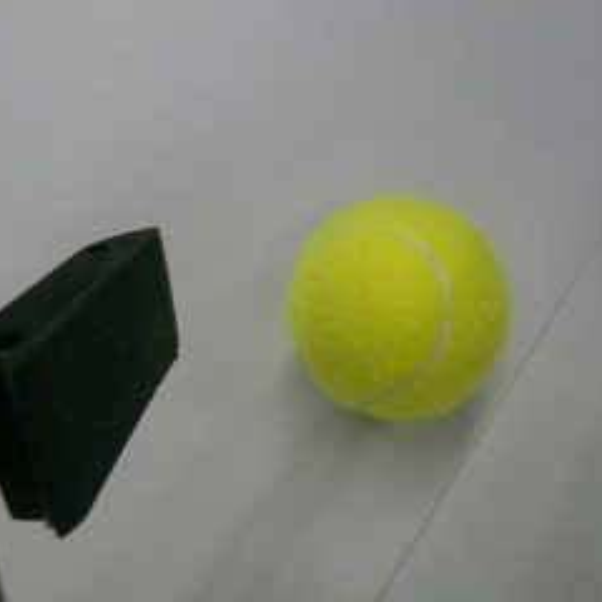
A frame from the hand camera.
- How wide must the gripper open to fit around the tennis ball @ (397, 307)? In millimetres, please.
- 62 mm
